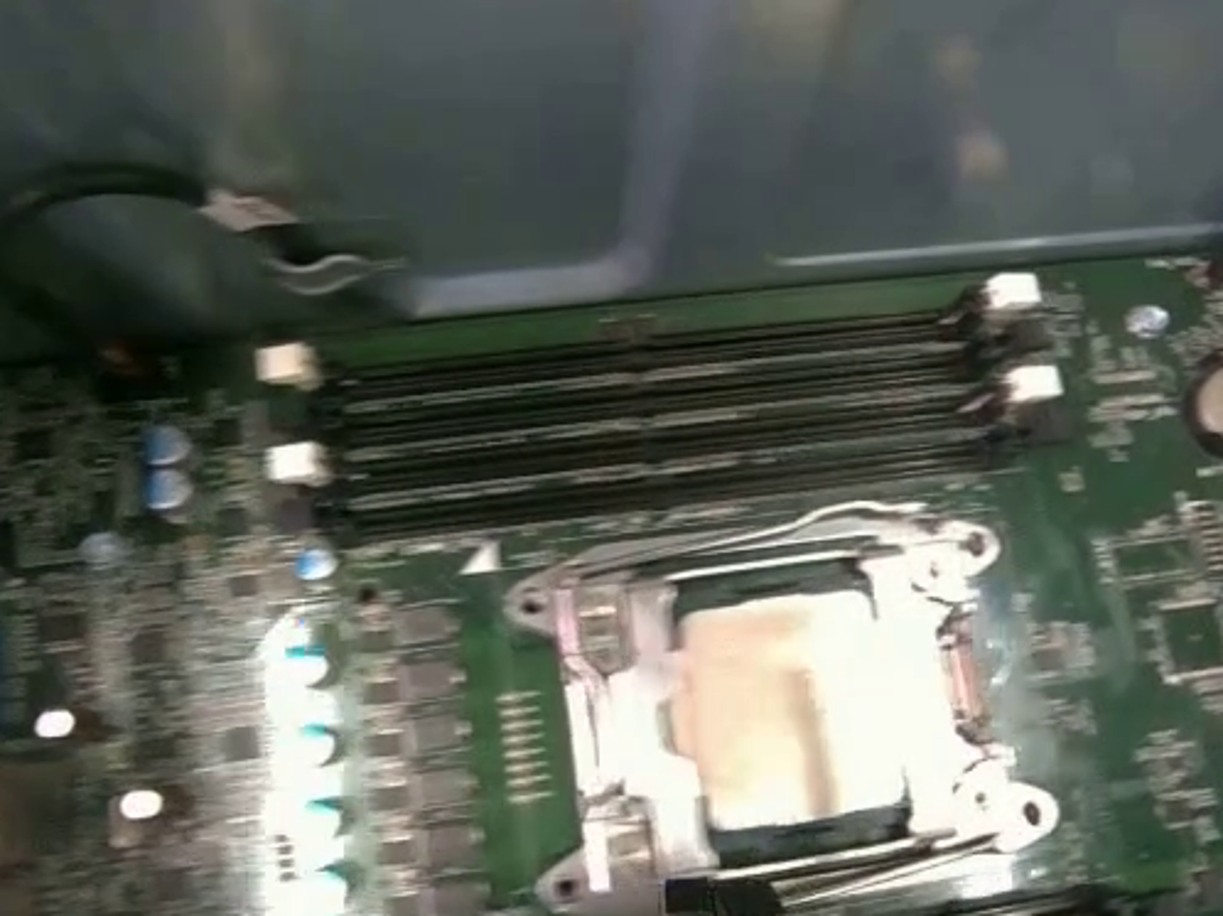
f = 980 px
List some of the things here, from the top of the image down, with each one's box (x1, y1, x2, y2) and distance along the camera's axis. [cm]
- black RAM slot: [329, 314, 960, 398]; 20.4 cm
- black RAM slot: [317, 344, 973, 422]; 21.1 cm
- black RAM slot: [322, 361, 977, 447]; 20.7 cm
- black RAM slot: [336, 381, 970, 467]; 20.5 cm
- black RAM slot: [341, 405, 977, 496]; 20.9 cm
- black RAM slot: [336, 427, 977, 513]; 20.4 cm
- black RAM slot: [327, 442, 990, 543]; 20.1 cm

